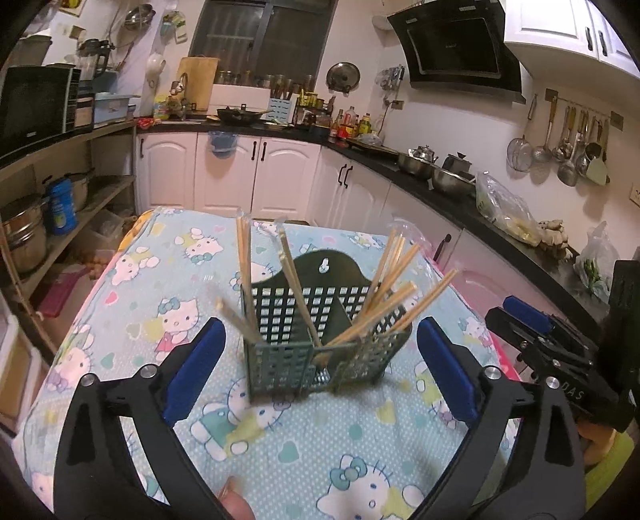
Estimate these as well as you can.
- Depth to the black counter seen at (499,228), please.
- 51.2 cm.
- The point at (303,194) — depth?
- 171.4 cm.
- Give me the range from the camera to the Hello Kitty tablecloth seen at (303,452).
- 20.2 cm.
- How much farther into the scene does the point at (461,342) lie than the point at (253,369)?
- 18.0 cm.
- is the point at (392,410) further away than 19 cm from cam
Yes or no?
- Yes.
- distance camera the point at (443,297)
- 52.0 cm.
